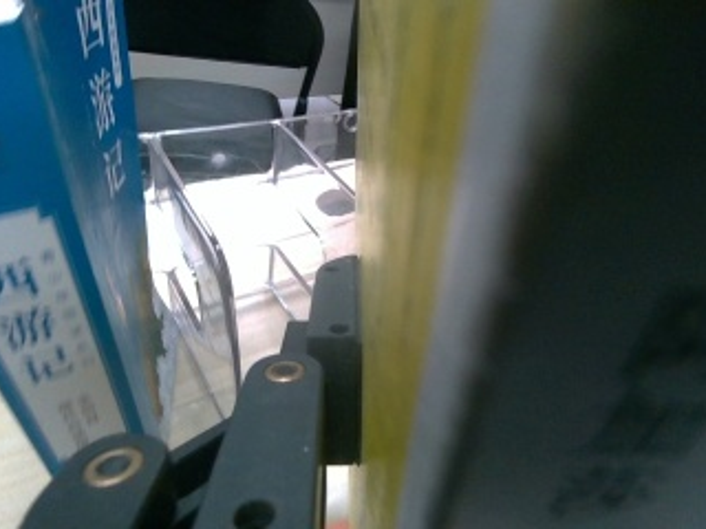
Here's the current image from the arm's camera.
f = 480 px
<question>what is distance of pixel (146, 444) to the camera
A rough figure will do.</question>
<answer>6 cm</answer>
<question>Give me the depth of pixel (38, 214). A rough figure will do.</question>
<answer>10 cm</answer>
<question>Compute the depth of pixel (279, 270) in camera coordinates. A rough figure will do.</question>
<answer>42 cm</answer>
